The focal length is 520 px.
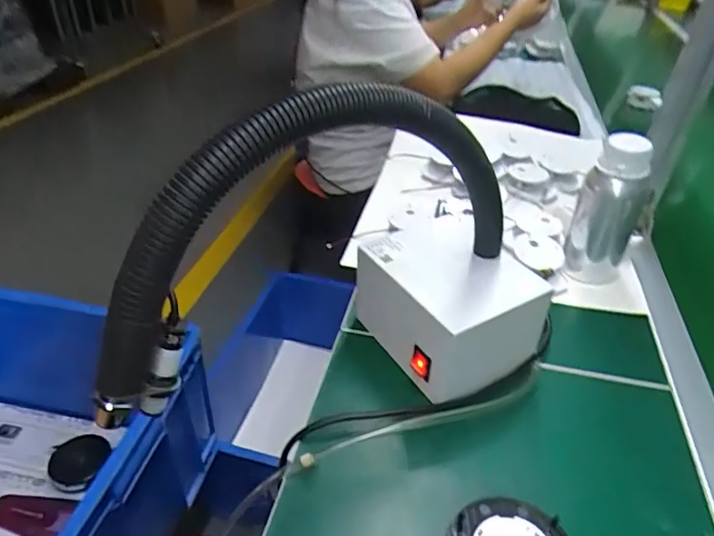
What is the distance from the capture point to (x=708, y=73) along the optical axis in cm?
64.8

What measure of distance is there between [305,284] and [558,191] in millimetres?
694

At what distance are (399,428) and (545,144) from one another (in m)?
0.676

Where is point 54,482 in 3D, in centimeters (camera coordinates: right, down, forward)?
(-50.5, 35.9, 86.1)

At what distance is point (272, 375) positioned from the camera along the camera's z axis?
1.442m

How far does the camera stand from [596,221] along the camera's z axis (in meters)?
0.627

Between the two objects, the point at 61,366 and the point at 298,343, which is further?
the point at 298,343

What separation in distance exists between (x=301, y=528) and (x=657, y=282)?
1.726ft

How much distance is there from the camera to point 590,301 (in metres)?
0.652

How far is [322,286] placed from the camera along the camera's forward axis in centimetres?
134.4

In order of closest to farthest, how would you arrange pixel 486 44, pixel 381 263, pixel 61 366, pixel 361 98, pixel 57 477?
1. pixel 361 98
2. pixel 381 263
3. pixel 57 477
4. pixel 61 366
5. pixel 486 44

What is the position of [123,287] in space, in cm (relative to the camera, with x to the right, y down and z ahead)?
(-15.1, 1.3, 33.5)

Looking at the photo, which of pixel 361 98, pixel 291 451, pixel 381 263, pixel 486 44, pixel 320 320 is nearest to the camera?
pixel 361 98

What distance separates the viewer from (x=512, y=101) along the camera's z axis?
1057 mm

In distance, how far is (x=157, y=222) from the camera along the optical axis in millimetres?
300

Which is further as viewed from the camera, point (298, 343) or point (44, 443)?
point (298, 343)

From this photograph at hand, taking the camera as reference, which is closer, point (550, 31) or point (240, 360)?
point (550, 31)

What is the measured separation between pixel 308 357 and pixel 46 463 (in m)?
0.702

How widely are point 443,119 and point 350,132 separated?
0.787m

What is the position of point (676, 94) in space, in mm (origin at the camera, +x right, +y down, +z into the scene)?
(418, -227, 675)

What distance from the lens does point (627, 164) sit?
57.9 centimetres

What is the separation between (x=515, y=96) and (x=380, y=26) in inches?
12.25

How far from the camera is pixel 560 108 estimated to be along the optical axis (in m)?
1.065
